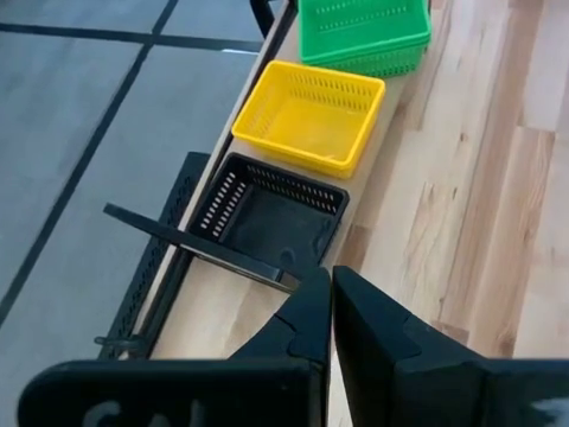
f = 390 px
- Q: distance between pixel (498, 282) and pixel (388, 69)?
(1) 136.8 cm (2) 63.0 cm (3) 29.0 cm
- 3
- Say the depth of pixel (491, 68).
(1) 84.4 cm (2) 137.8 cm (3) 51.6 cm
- 3
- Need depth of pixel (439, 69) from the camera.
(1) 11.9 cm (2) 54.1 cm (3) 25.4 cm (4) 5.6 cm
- 2
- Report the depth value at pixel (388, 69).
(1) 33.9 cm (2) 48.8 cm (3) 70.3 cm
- 2
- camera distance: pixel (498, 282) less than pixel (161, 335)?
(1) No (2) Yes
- 2
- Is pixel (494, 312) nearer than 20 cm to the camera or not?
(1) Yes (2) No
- 2
